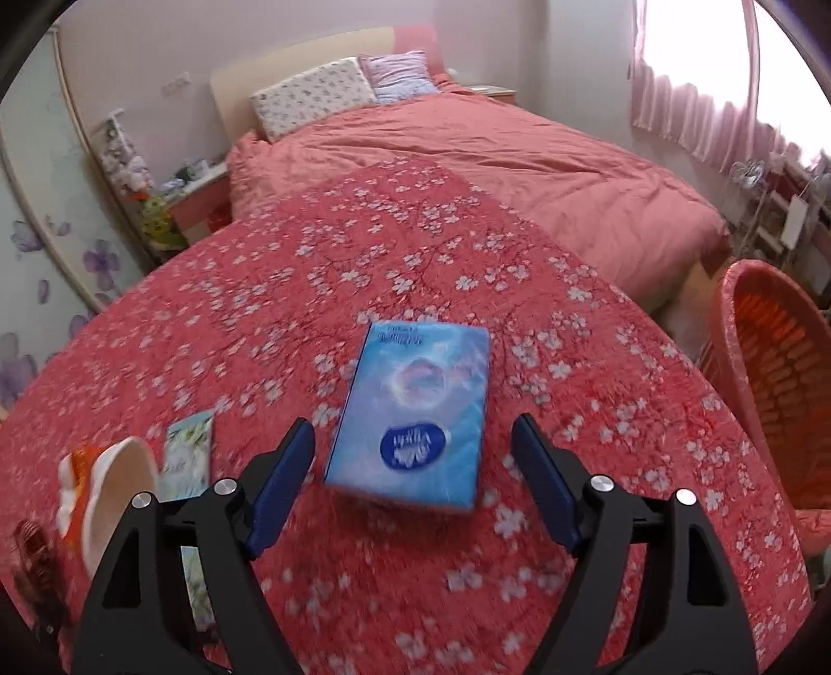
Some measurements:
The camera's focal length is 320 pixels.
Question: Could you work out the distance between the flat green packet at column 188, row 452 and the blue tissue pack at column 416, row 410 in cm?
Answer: approximately 11.3 cm

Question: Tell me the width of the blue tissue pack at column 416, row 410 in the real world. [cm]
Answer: approximately 4.9 cm

